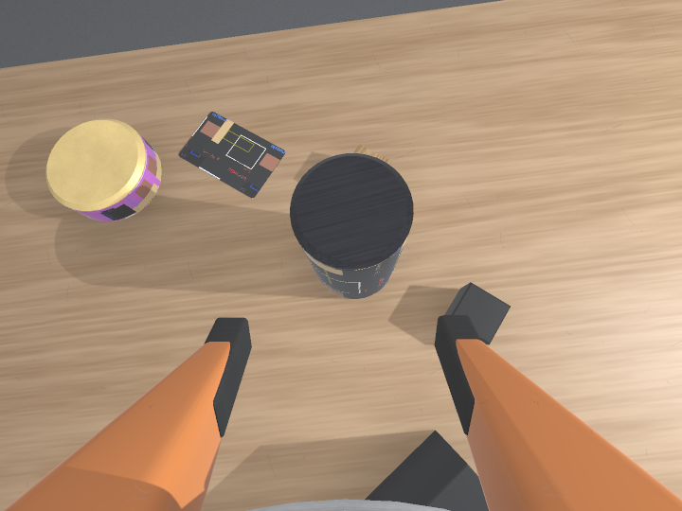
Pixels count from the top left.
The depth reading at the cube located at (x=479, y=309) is 26.8 centimeters.
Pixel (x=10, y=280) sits 32.5 centimeters from the camera.
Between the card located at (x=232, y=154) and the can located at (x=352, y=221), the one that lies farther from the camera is the card.
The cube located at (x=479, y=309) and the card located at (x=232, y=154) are 24.9 centimeters apart.
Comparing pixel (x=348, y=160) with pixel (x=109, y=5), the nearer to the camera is pixel (x=348, y=160).
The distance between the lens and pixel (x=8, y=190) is 34.7 centimeters.
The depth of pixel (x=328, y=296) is 30.8 centimeters.
